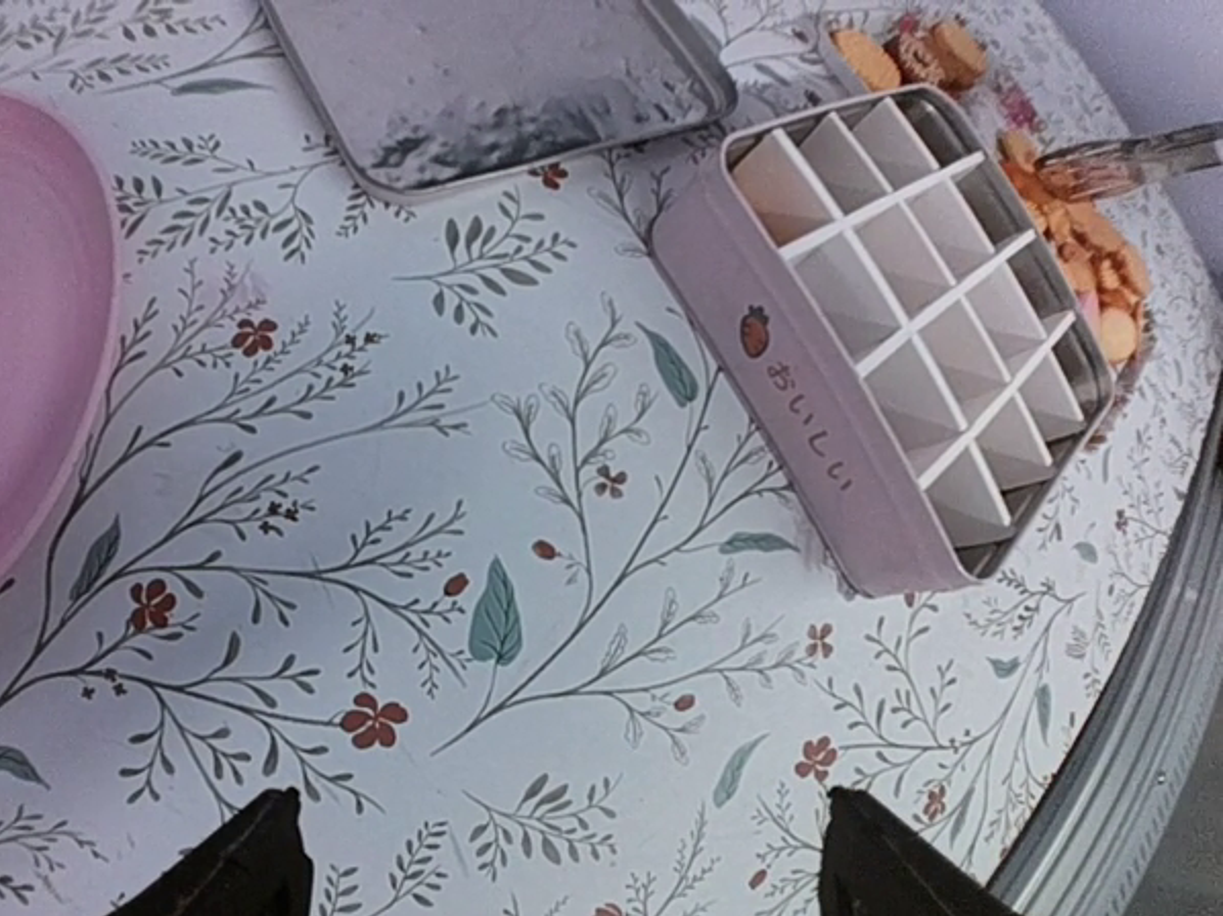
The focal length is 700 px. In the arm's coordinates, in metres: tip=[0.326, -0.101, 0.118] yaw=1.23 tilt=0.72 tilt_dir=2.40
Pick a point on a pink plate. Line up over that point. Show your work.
Pink plate: pixel (11, 205)
Where the gripper would land: (443, 726)
Error right in the image ≈ -0.166 m
Error up in the image ≈ 0.162 m
Image right, in the arm's axes = (cos(yaw), sin(yaw)) = (cos(1.23), sin(1.23)) = (0.334, 0.942)
Image up, in the arm's axes = (-sin(yaw), cos(yaw)) = (-0.942, 0.334)
Move = error right * image right + error up * image up = -0.166 * (0.334, 0.942) + 0.162 * (-0.942, 0.334) = (-0.208, -0.102) m
Target = tip + move = (0.326, -0.101) + (-0.208, -0.102) = (0.118, -0.203) m
Length of the move = sqrt((-0.208)^2 + (-0.102)^2) = 0.232 m
Lined up already (within 0.02 m)? 0.232 >= 0.02, so no
